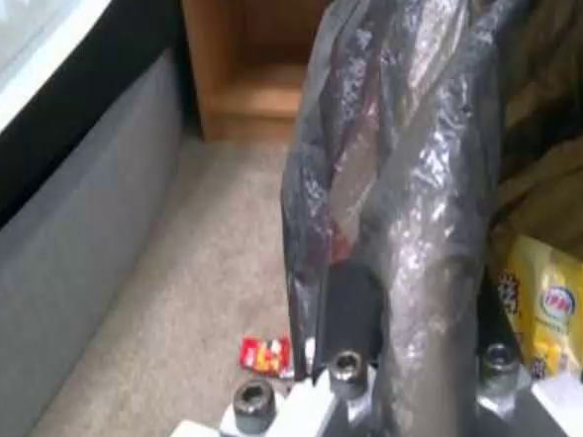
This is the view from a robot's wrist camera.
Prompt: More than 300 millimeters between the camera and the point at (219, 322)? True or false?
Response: True

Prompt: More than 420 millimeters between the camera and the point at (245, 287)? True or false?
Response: True

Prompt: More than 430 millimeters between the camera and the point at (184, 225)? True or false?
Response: True

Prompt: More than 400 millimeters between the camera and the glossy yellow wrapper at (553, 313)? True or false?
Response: False

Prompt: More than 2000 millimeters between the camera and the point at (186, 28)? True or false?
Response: False

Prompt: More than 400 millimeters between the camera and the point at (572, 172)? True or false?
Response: False

